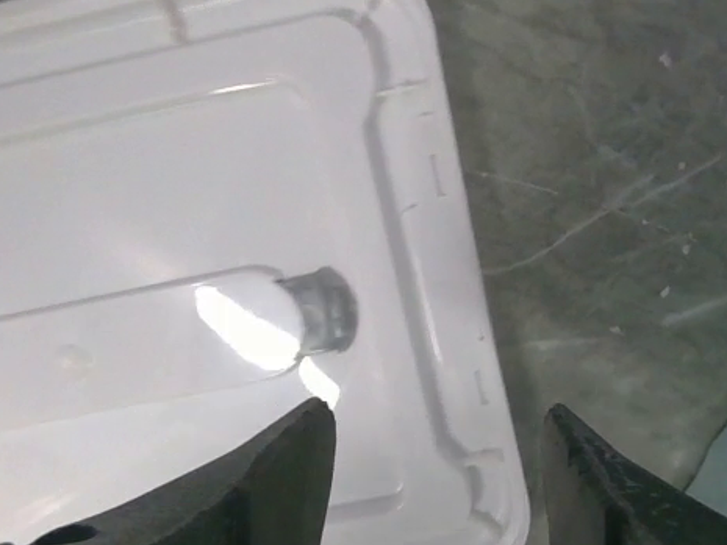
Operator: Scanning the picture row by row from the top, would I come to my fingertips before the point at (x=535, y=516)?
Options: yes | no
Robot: yes
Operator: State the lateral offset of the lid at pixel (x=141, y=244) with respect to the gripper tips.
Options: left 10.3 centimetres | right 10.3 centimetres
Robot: left 10.3 centimetres
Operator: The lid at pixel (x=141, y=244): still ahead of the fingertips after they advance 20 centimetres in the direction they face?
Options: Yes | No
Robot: No
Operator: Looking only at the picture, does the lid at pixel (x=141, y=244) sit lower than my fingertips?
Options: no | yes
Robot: no
